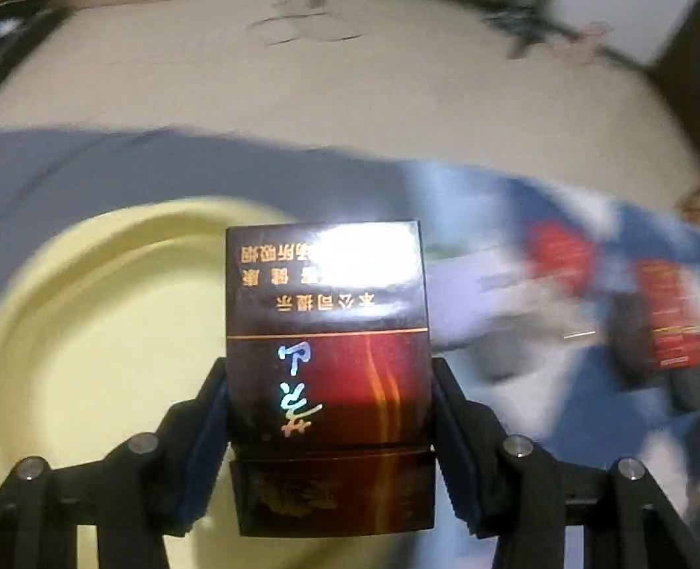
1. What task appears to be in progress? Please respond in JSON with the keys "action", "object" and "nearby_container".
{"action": "holding the object, possibly to pick it up or place it", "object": "dark red and black pack", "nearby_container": "round pale yellow container"}
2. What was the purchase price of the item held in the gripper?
The photo cannot show that.
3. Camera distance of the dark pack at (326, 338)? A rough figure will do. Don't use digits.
Four inches.
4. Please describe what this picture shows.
A gripper holds a dark red and black pack with Chinese characters, partly over a round, pale yellow container, with a blue and white patterned surface and blurry objects to the right.
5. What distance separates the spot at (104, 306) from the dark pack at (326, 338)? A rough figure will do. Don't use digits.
Eight inches.
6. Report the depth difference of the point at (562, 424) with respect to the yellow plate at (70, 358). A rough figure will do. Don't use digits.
Two inches.
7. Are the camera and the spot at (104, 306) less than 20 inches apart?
Yes.
